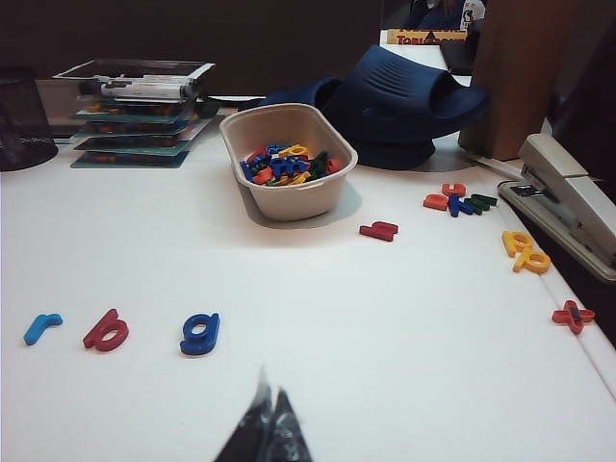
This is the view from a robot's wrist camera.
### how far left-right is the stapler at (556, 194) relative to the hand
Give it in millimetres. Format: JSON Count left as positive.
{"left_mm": -216}

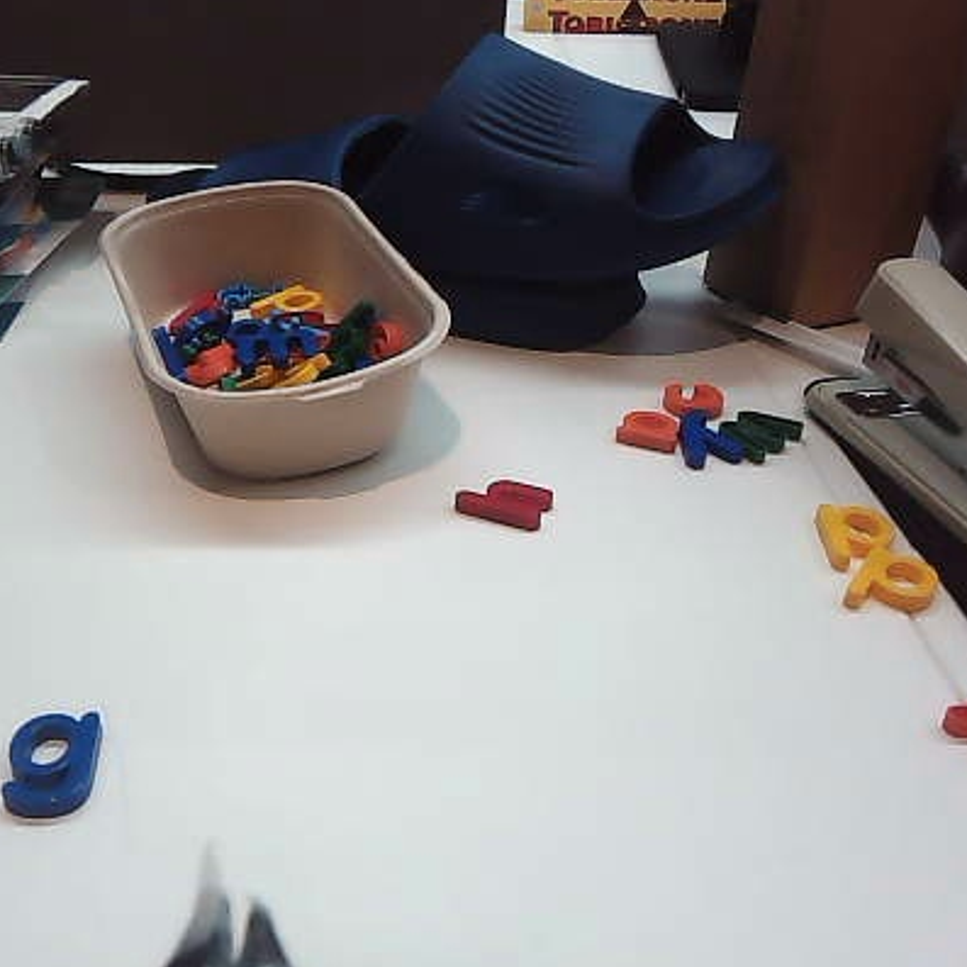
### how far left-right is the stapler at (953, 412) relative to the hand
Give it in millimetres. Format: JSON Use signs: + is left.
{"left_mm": -216}

